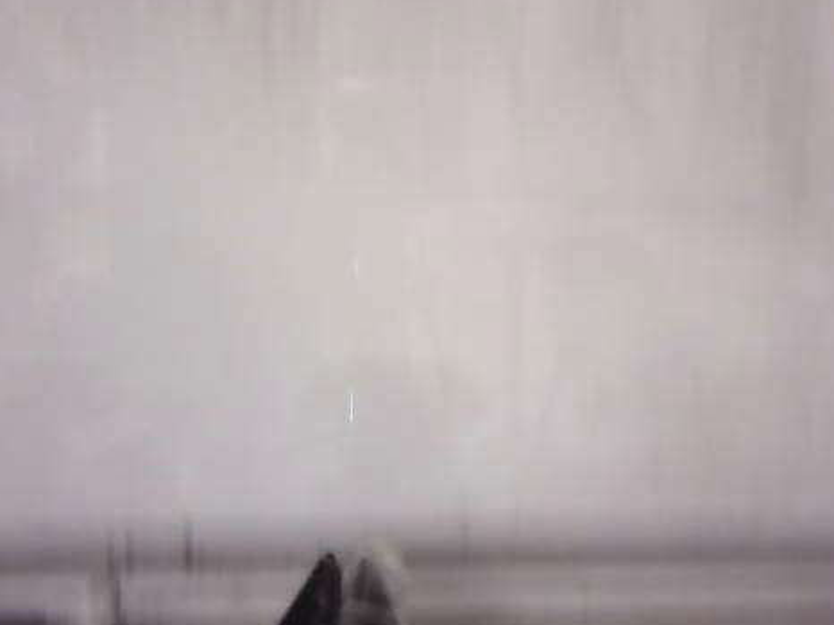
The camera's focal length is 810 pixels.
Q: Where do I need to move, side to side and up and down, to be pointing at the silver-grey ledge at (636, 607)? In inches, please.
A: Right by 4.5 inches, then down by 8.6 inches
